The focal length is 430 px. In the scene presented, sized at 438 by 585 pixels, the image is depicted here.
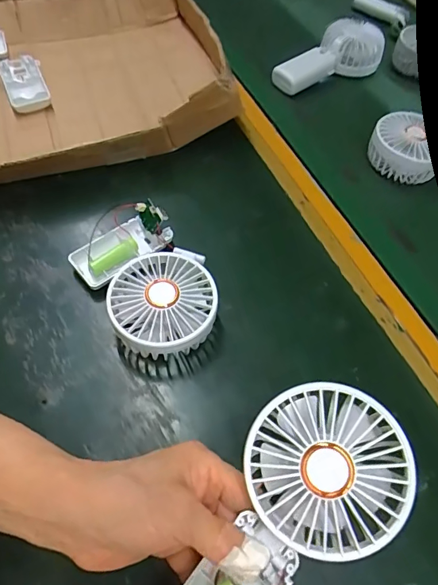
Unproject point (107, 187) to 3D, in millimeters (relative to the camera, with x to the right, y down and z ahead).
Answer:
(-122, -114, 469)

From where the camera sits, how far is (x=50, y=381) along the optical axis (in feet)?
1.117

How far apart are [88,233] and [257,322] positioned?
18.6 centimetres

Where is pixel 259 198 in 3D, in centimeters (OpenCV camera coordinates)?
(4.3, -10.0, 45.6)

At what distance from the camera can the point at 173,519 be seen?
0.692 feet

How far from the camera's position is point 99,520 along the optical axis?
20.8 centimetres

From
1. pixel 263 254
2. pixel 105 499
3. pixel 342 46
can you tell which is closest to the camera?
pixel 105 499

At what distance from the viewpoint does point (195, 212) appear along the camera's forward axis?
0.450 meters

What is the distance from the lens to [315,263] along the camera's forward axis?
1.374 ft

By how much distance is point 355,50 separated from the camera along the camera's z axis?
60.1 centimetres

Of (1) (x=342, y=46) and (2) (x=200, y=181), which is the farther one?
(1) (x=342, y=46)

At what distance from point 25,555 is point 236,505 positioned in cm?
14.5

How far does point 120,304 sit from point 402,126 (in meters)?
0.384

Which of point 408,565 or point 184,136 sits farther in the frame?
point 184,136

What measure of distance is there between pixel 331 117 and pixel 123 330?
52.6 centimetres

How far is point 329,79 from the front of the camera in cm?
60.6

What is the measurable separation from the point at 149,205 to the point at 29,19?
40.7cm

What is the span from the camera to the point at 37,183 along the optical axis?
1.506ft

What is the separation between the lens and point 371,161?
0.507 metres

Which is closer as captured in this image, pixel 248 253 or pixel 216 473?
pixel 216 473

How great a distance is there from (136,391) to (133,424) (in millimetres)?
25

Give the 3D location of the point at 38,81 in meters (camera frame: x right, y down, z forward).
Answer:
(-0.219, -0.255, 0.519)

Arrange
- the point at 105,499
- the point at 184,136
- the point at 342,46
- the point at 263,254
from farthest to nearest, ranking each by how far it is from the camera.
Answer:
the point at 342,46
the point at 184,136
the point at 263,254
the point at 105,499
